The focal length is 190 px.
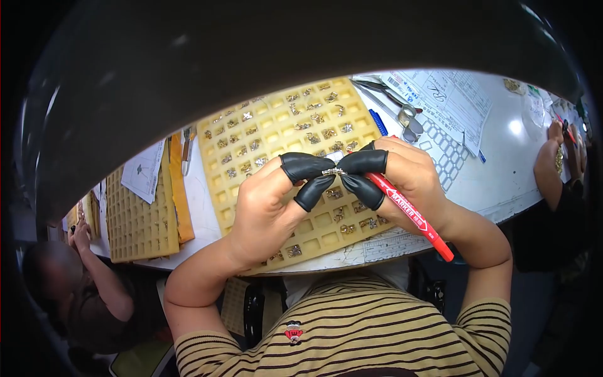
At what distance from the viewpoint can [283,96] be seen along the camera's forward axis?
26.7 cm

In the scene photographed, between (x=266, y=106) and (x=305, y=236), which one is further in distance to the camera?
(x=266, y=106)

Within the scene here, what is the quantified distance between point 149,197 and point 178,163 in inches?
3.11

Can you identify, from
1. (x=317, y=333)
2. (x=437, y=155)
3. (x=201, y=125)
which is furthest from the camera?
(x=201, y=125)

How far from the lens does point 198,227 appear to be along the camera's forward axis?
0.906 feet

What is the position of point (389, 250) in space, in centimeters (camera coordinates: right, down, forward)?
(11.6, 8.4, 23.7)

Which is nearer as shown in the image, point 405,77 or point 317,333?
point 317,333

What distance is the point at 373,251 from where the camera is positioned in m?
0.24

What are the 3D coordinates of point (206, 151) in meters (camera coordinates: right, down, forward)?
(-0.156, -0.060, 0.274)

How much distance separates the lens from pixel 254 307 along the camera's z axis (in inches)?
16.89

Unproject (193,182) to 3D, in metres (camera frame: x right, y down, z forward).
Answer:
(-0.187, -0.011, 0.285)

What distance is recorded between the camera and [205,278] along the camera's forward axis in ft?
0.63

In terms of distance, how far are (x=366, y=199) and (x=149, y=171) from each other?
33.5cm

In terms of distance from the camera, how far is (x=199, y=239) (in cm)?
27.0

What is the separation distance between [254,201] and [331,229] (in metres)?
0.12

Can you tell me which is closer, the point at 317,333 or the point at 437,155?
the point at 317,333

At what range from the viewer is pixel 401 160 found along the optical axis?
0.13m

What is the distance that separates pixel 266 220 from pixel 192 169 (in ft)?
0.72

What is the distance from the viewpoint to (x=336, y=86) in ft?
0.87

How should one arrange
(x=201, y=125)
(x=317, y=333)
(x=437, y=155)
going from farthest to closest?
(x=201, y=125), (x=437, y=155), (x=317, y=333)

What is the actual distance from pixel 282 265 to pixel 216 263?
92mm

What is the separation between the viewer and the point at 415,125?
0.22 m

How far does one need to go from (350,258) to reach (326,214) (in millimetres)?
70
